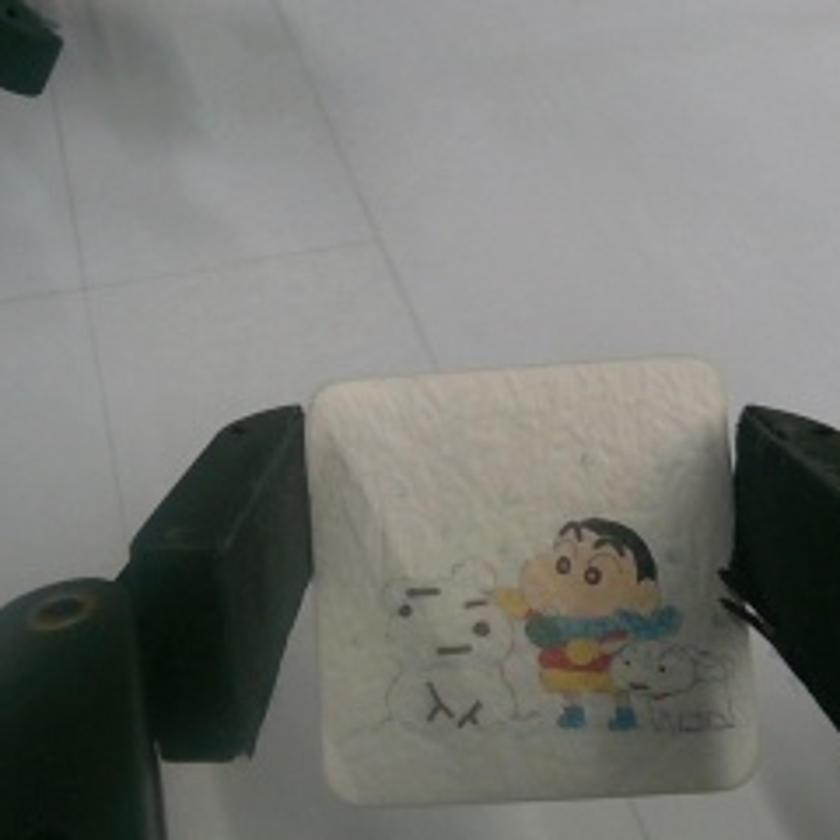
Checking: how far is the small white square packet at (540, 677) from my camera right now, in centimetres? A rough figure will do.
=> 8
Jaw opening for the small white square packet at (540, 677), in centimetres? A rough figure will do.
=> 5
